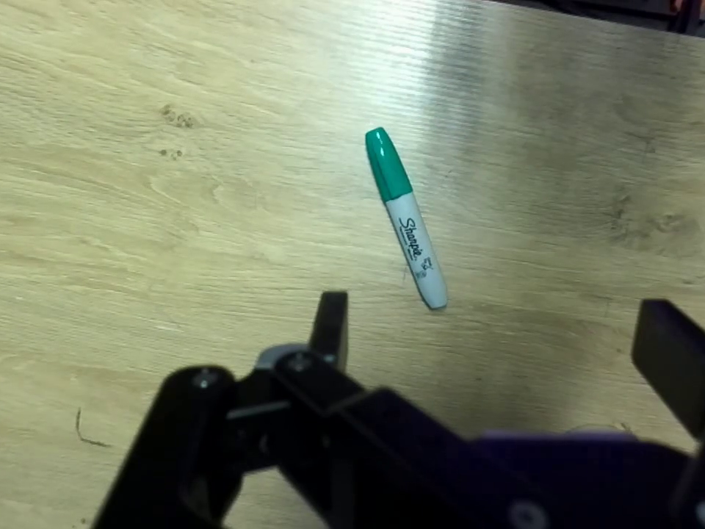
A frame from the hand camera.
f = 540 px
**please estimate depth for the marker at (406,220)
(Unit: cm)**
39.1

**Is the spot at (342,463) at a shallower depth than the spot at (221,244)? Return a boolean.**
true

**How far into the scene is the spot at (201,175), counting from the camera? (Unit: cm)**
41.7

